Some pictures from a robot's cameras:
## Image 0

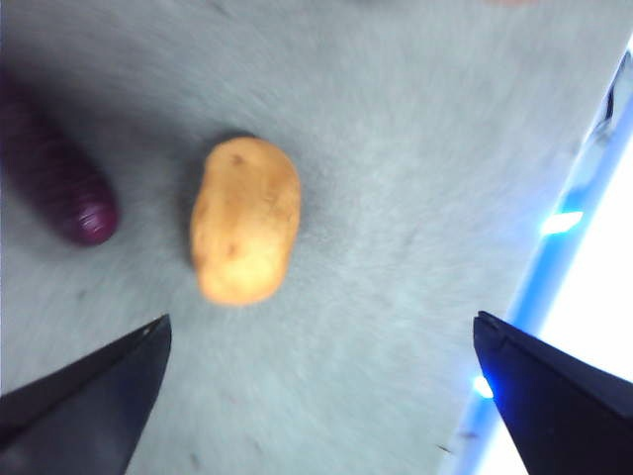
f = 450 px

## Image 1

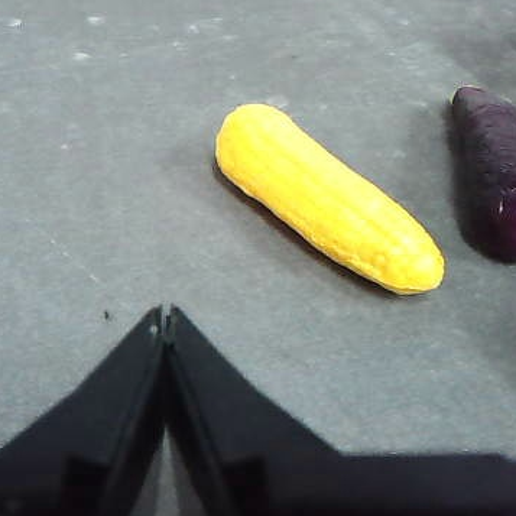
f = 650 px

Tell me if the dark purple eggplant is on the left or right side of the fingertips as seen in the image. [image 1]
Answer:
right
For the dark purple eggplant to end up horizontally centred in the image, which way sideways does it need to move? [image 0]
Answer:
right
